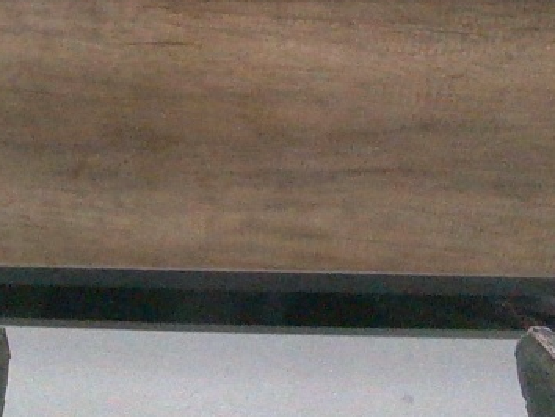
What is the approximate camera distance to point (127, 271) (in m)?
0.762

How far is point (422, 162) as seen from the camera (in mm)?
705

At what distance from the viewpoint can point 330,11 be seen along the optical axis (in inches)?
24.02

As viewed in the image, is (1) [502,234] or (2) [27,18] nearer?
(2) [27,18]

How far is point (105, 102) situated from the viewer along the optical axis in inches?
25.33

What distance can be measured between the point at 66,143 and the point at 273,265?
28.7 cm

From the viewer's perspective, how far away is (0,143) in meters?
0.661

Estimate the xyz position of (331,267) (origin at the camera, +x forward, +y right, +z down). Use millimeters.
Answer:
(778, 65, 72)

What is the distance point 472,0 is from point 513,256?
32.1cm

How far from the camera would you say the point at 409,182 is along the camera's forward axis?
71.9 cm

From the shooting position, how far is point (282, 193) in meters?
0.717

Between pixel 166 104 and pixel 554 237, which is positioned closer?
pixel 166 104

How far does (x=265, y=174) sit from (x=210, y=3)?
0.646 ft

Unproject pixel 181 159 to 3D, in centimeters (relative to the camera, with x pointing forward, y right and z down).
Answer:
(68.5, -10.7, -5.5)

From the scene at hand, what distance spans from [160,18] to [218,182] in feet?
0.636

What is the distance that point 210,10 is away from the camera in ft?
1.971

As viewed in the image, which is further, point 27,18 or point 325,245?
point 325,245

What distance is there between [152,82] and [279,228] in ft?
0.750

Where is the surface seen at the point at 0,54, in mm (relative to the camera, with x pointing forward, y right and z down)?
(608, -281, -158)

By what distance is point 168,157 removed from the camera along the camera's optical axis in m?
0.683

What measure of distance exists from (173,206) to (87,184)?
10.2 centimetres
